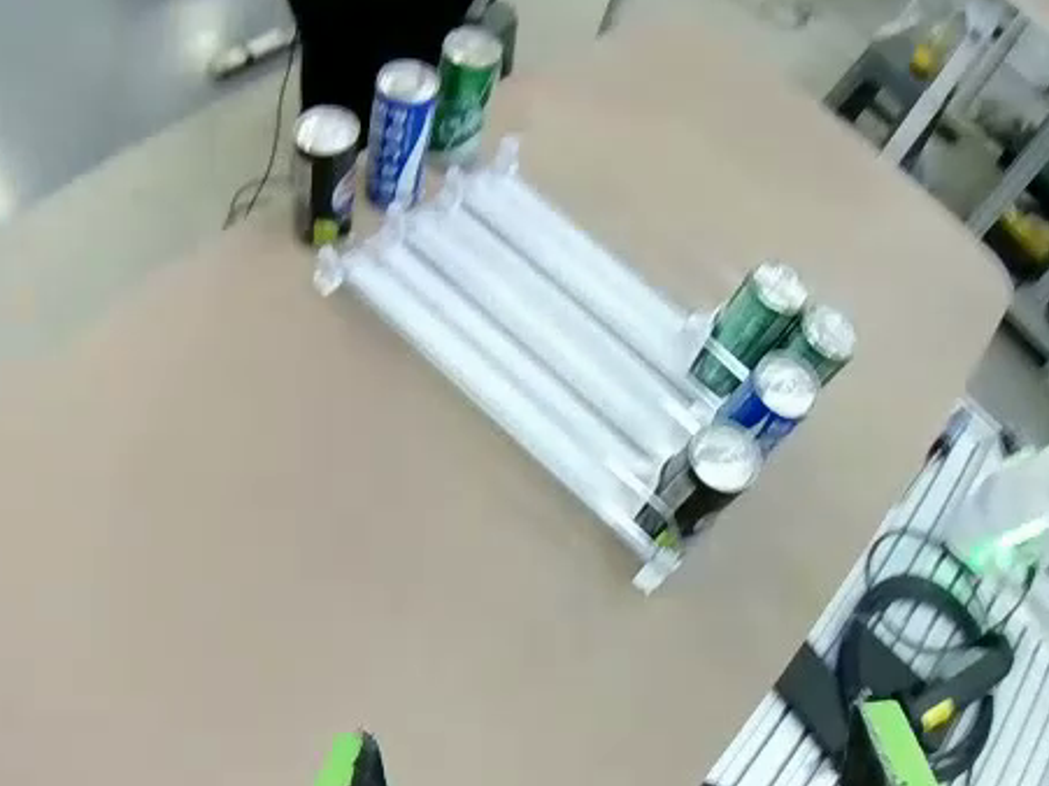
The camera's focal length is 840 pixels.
How wide is the blue can at (771, 403) from the gripper's point of view in m? Roughly is fine.
0.06 metres.
What's the z-distance of the rack from the camera in m? Roughly is fine.
0.71 metres.
